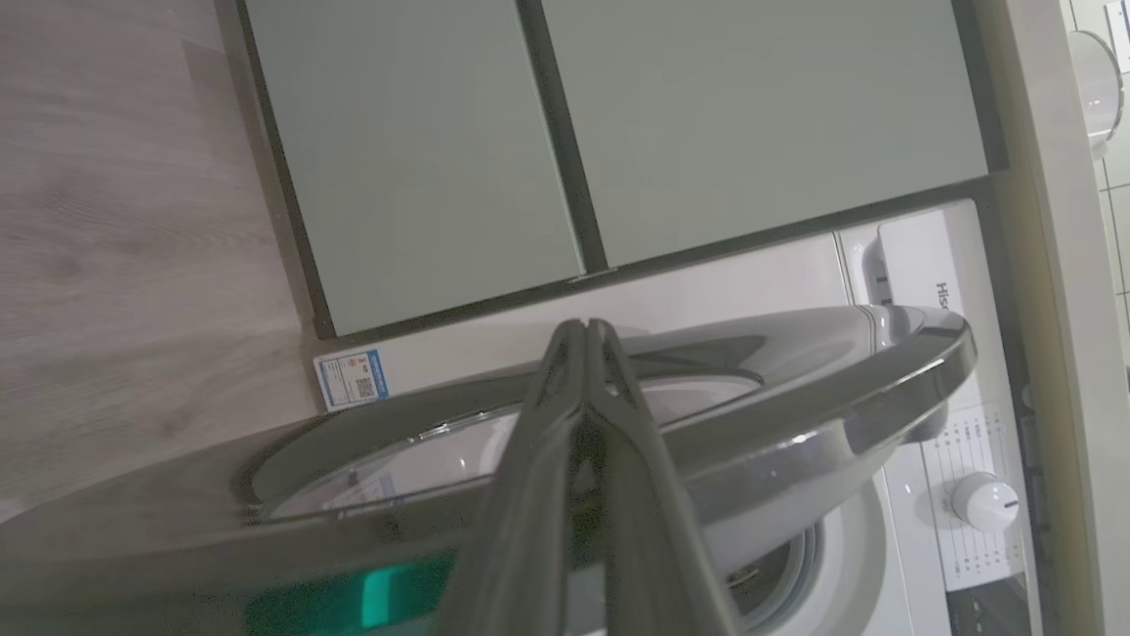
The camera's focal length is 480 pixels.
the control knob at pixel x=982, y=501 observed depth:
46 centimetres
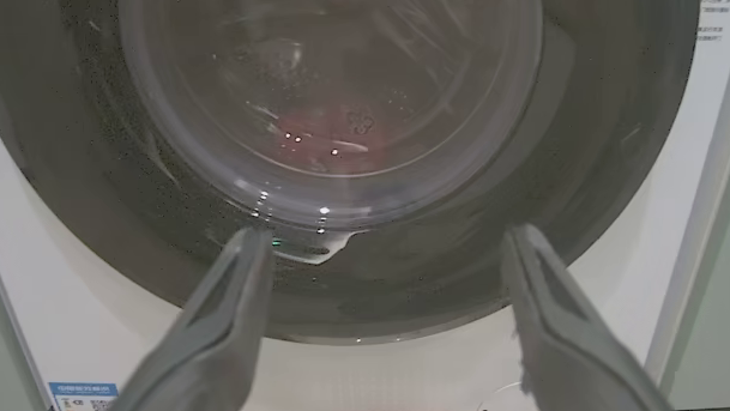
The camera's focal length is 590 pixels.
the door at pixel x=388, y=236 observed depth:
47 centimetres
